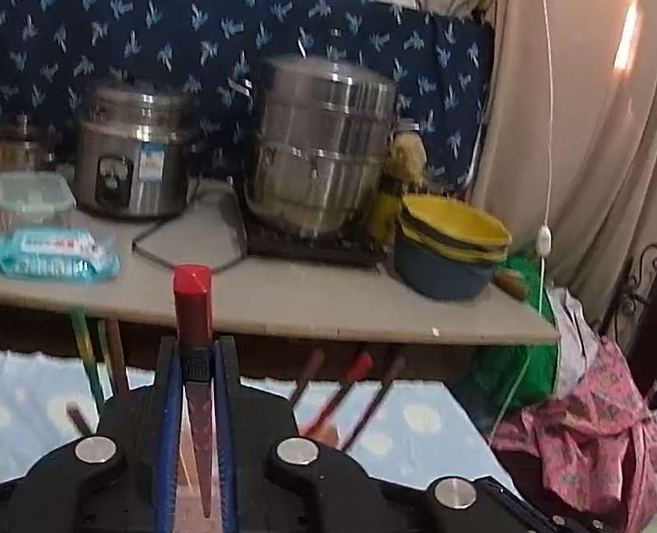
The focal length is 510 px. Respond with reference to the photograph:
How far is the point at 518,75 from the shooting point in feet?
3.832

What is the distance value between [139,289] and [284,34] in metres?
0.719

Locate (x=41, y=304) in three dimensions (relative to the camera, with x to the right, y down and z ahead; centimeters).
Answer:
(-40.5, 6.2, 64.5)

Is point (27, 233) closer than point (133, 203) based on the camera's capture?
Yes

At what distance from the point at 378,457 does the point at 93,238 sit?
617mm

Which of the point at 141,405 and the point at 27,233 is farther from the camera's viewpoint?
the point at 27,233

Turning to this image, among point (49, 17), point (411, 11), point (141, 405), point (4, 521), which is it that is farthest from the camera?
point (411, 11)

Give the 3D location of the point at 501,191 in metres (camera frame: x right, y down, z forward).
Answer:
(0.468, -0.186, 1.296)

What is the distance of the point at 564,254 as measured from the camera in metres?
1.440

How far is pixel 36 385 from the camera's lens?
505 mm

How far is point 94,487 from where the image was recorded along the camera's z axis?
6.9 cm

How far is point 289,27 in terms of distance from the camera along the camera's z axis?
111.1 cm

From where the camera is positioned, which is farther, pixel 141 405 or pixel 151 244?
pixel 151 244

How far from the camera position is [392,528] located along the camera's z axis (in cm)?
7.4

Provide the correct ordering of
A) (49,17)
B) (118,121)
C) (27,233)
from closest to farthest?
(27,233), (118,121), (49,17)

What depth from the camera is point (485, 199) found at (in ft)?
4.294

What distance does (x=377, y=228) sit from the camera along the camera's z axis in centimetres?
115.5

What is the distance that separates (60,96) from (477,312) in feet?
3.485

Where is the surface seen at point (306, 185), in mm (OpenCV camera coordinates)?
(-38, -146, 917)

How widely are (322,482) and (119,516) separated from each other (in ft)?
0.104

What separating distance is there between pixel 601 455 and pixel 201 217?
3.463ft

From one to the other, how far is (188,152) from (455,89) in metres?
0.689

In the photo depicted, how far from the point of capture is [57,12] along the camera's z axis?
3.121ft
